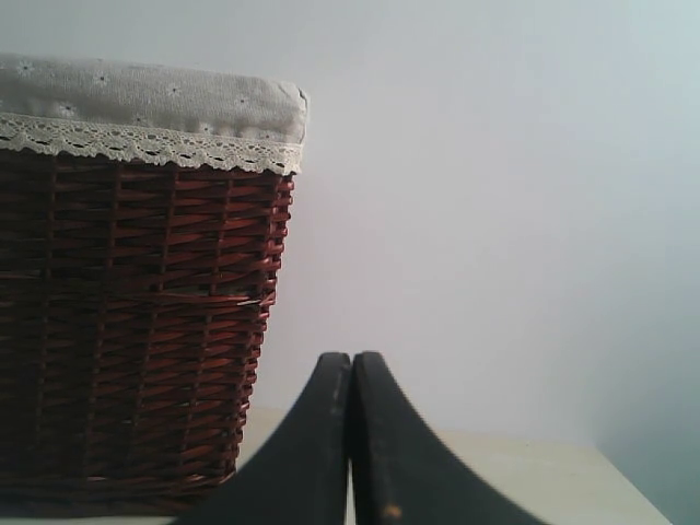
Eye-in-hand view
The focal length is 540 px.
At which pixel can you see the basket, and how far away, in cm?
<121, 306>, 42.0 cm
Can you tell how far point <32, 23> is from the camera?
58.7 cm.
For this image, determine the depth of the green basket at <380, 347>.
There isn't a green basket in this view.
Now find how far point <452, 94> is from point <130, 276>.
40.6 cm.
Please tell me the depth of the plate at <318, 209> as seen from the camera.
This photo doesn't show any plate.
